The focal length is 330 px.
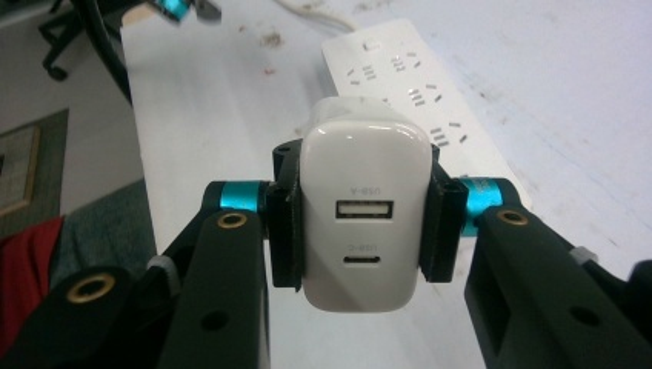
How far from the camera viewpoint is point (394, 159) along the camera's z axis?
87 mm

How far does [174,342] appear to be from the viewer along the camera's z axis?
1.88 inches

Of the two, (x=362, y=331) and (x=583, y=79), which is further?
(x=583, y=79)

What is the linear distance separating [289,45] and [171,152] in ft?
0.561

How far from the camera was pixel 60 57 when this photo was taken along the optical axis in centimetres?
175.3

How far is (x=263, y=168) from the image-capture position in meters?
0.279

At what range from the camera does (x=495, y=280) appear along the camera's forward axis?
7.1 cm

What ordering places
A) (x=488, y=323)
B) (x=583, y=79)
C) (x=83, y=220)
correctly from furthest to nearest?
(x=83, y=220)
(x=583, y=79)
(x=488, y=323)

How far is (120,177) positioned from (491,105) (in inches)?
50.39

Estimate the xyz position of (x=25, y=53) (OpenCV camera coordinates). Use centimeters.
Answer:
(-166.6, -73.7, 184.8)

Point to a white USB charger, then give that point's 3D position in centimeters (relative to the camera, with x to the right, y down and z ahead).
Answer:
(363,208), at (1.1, 0.6, 9.1)

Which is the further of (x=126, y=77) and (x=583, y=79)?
(x=126, y=77)

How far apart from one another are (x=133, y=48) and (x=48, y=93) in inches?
63.82

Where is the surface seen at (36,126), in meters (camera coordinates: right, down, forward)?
(-1.250, -0.254, 1.434)

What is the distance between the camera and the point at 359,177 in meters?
0.088

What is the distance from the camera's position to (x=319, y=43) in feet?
1.172

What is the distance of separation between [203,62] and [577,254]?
0.392 metres

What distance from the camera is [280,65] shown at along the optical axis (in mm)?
349
